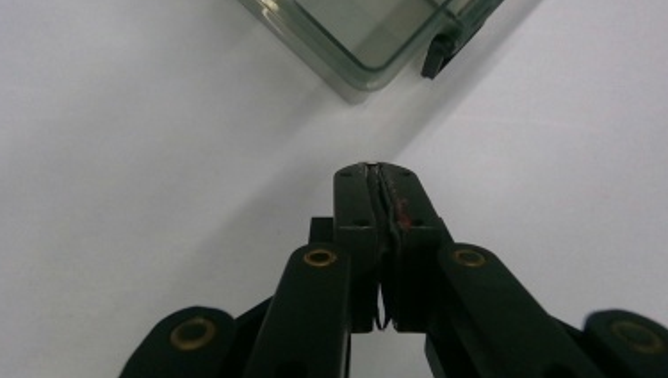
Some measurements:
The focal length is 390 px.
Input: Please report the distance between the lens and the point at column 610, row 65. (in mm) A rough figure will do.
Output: approx. 138 mm
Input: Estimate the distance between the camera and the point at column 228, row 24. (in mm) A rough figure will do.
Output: approx. 128 mm
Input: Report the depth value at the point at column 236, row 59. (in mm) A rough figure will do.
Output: approx. 128 mm
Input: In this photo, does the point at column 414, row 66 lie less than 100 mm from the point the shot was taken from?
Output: no
